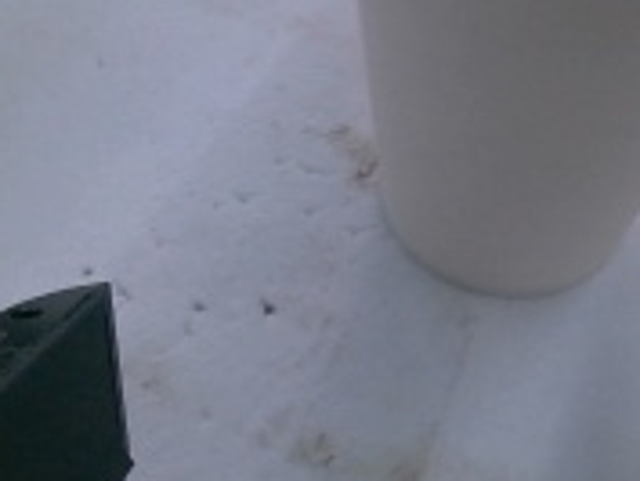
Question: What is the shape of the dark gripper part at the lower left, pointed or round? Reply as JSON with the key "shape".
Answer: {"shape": "pointed"}

Question: What distance separates the spot at pixel column 88, row 88 from the camera, in inches? Leave out the unit.
Answer: 7.8

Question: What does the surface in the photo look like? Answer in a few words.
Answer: A whitish surface with dark specks and brownish stains

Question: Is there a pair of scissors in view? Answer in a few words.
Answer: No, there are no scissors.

Question: How far away does the cup near column 555, row 63 sit from the point where this was shot, in inches? Leave out the unit.
Answer: 4.1

